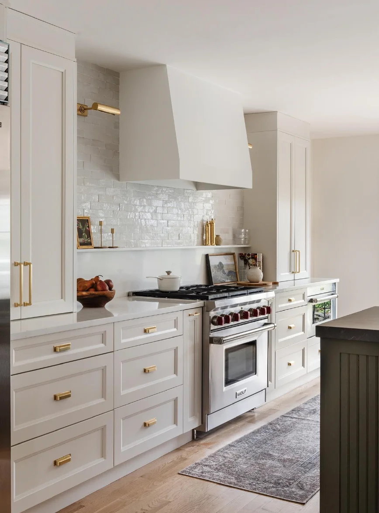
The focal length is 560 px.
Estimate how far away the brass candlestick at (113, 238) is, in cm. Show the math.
Edge pixels: (114, 228), (112, 248)
Physical span ≈ 14.6 cm
Span in the image = √((114 - 112)² + (248 - 228)²) = 20 px
Depth = focal length · physical span / span in the image = 560 · 14.6 / 20 = 408.8 cm
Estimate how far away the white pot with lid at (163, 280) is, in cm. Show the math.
Edge pixels: (146, 277), (181, 277)
Physical span ≈ 26.4 cm
Span in the image = 181 - 146 = 35 px
Depth = focal length · physical span / span in the image = 560 · 26.4 / 35 = 422.4 cm
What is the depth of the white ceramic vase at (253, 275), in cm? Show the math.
Edge pixels: (246, 275), (263, 275)
Physical span ≈ 15.7 cm
Span in the image = 263 - 246 = 17 px
Depth = focal length · physical span / span in the image = 560 · 15.7 / 17 = 517.2 cm
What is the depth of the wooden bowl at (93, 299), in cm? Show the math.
Edge pixels: (76, 299), (113, 297)
Physical span ≈ 23.3 cm
Span in the image = √((113 - 76)² + (299 - 297)²) = 37 px
Depth = focal length · physical span / span in the image = 560 · 23.3 / 37 = 352.6 cm
